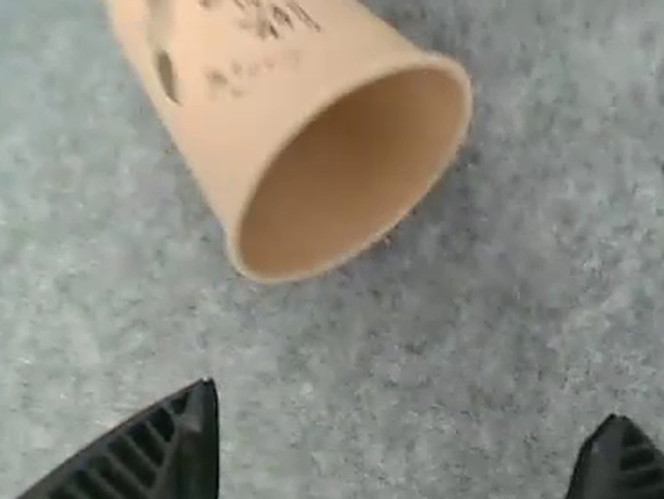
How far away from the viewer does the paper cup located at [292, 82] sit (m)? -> 0.181 metres.
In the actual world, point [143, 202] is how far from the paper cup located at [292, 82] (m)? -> 0.108 metres.
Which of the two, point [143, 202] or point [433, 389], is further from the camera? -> Point [143, 202].
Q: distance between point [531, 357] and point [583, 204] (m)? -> 0.045 metres.
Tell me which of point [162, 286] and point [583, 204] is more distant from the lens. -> Point [162, 286].
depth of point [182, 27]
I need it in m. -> 0.206 metres.
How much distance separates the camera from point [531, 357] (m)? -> 0.226 metres.
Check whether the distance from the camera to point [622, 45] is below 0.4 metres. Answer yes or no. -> Yes.
